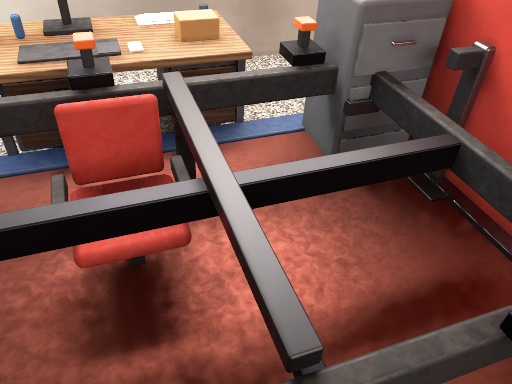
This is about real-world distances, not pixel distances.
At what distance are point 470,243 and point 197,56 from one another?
2009 millimetres

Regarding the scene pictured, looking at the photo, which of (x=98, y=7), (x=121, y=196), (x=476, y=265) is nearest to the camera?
(x=121, y=196)

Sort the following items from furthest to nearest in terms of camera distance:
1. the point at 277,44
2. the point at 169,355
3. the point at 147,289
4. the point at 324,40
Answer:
the point at 277,44, the point at 324,40, the point at 147,289, the point at 169,355

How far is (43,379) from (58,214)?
696mm

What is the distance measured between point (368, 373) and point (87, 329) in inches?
50.97

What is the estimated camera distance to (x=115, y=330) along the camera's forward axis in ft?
6.24

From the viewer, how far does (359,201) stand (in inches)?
104.83

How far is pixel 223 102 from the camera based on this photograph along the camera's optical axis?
2.52 m

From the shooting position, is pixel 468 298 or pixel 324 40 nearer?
pixel 468 298

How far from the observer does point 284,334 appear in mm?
1115

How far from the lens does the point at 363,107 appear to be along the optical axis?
2.71m

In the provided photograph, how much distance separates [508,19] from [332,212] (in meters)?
1.35

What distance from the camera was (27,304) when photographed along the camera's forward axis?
6.501 ft

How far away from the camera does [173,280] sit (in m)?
2.13

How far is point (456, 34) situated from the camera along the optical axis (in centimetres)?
253.5

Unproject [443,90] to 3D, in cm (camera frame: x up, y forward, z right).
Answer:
(63.6, 271.2, 117.5)

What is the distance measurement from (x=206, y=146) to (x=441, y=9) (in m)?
1.73

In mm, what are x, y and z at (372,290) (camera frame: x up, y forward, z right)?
(-487, 2140, 576)

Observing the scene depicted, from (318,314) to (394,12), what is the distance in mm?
1699

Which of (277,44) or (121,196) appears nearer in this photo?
(121,196)

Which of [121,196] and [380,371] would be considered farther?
[121,196]

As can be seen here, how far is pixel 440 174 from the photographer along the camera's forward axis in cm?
281.7

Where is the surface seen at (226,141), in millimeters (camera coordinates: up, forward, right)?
(361, 3094, -211)
